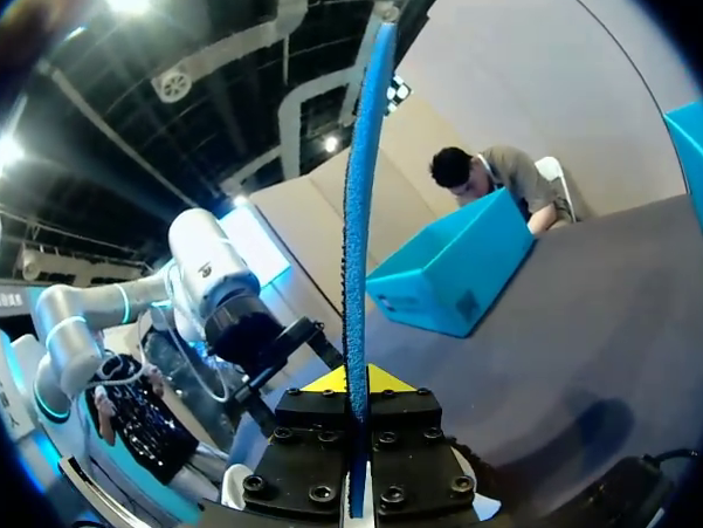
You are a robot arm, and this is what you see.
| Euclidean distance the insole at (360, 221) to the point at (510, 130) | 1.66 m |
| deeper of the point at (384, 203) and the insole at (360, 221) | the point at (384, 203) |
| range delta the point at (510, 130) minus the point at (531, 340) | 0.88 m |
